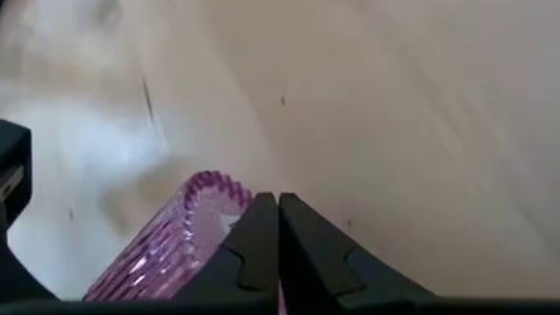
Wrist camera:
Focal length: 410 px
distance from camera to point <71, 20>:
27 centimeters
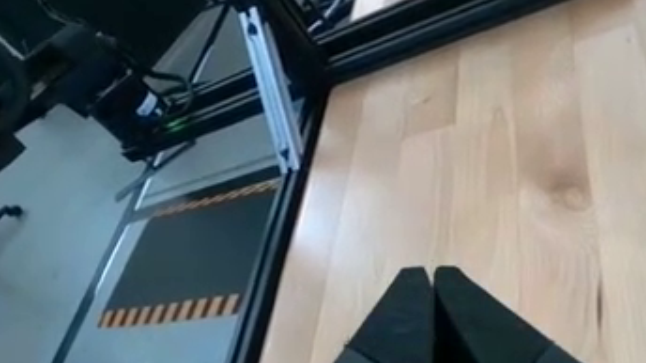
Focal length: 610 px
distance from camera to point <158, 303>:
191 centimeters
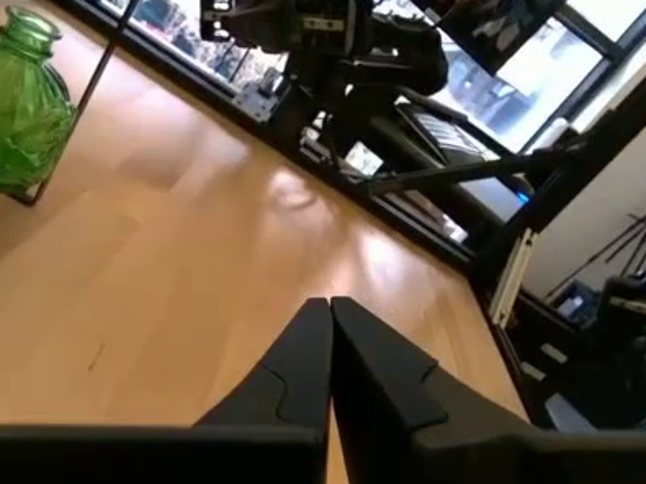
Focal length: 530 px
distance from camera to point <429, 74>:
77 centimeters
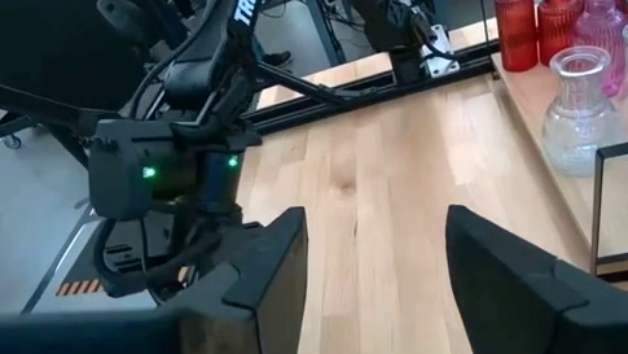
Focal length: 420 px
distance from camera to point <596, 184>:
32 centimeters
